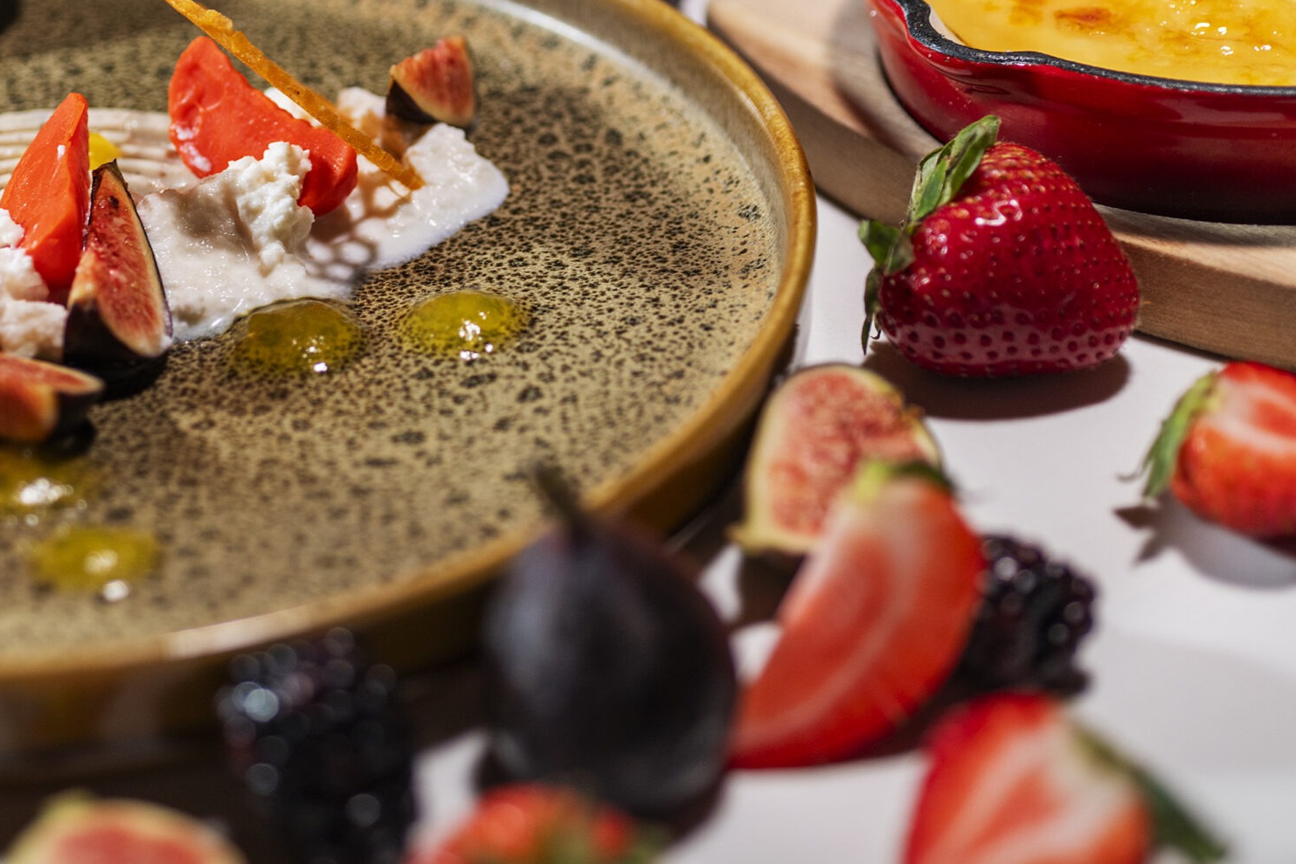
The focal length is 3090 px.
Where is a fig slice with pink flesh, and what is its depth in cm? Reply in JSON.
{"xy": [117, 293], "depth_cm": 48.2}
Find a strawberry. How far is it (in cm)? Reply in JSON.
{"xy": [864, 621], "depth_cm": 42.1}
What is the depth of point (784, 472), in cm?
45.1
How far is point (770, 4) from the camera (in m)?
0.590
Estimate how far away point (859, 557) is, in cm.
42.2
